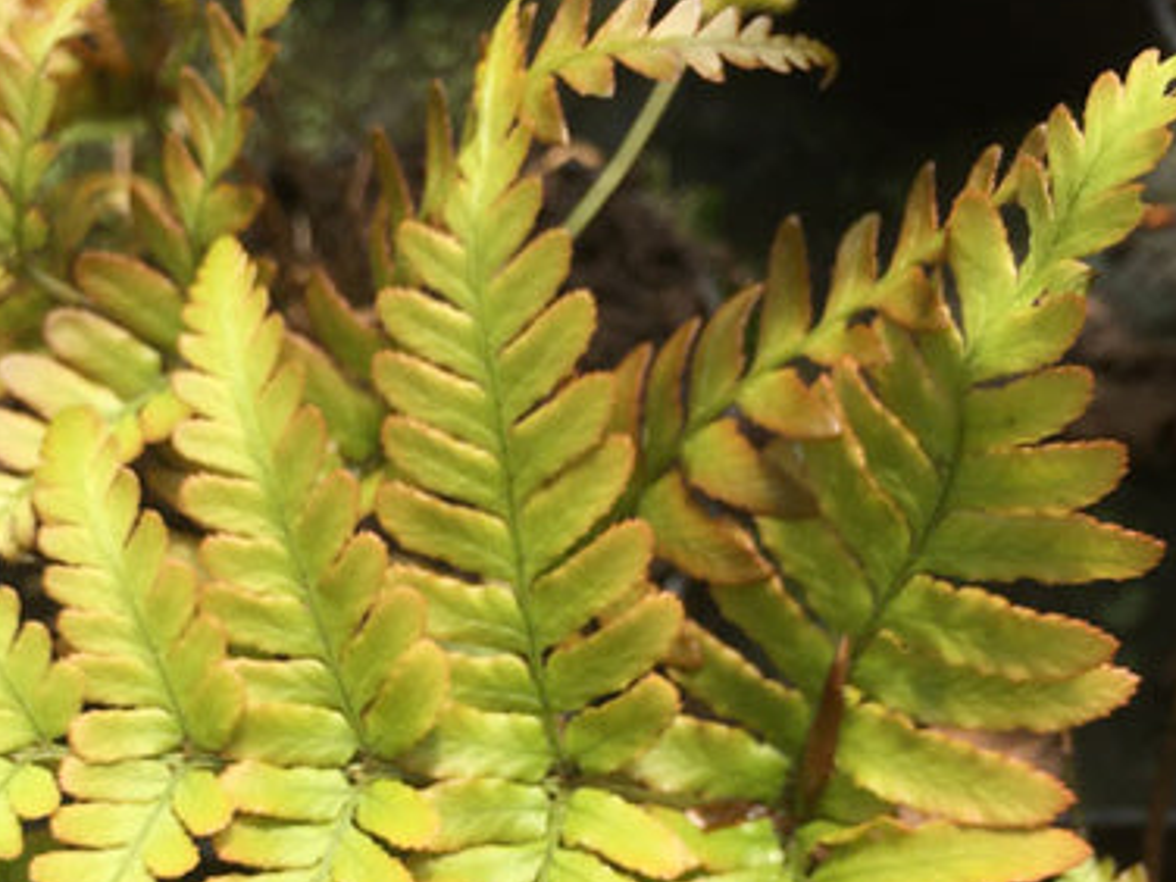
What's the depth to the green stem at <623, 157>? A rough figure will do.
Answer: 47 cm
